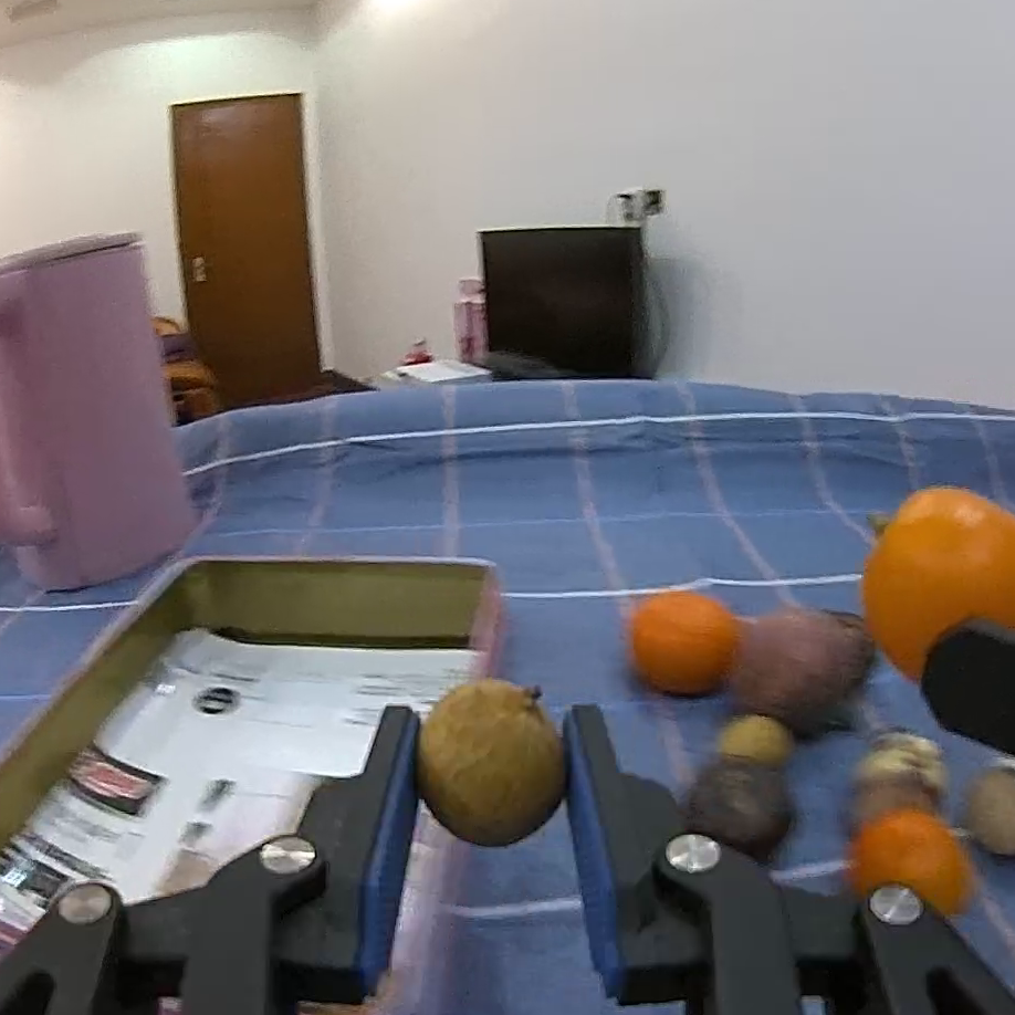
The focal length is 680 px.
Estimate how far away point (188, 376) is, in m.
3.015
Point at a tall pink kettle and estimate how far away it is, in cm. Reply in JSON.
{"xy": [58, 410], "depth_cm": 33.3}
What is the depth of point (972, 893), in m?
0.157
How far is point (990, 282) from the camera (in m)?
0.907
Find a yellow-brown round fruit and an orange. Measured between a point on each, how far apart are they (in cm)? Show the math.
Yellow-brown round fruit: at (488, 745), depth: about 10.4 cm
Orange: at (954, 555), depth: about 8.9 cm
Gap in the image plane: about 8.0 cm
Depth gap = 10.4 - 8.9 = 1.5 cm
Straight-line distance = sqrt(gap in the image plane^2 + depth gap^2) = sqrt(8.0^2 + 1.5^2) = 8.1 cm
